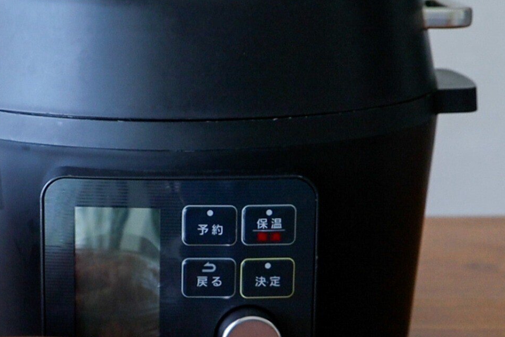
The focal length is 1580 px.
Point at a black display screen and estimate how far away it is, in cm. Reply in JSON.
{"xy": [118, 275], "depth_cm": 75.0}
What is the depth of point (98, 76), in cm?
72.1
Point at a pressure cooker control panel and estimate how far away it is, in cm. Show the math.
Location: (188, 272)
Edge pixels: (44, 238), (313, 302)
Size in pixels = sqrt((313 - 44)^2 + (302 - 238)^2) = 277 px
Physical size: about 13.0 cm
Distance from the camera = focal length * physical size / size in pixels = 1580 * 13.0 / 277 = 74.2 cm
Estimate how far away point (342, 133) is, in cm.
73.4
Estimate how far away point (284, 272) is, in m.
0.74
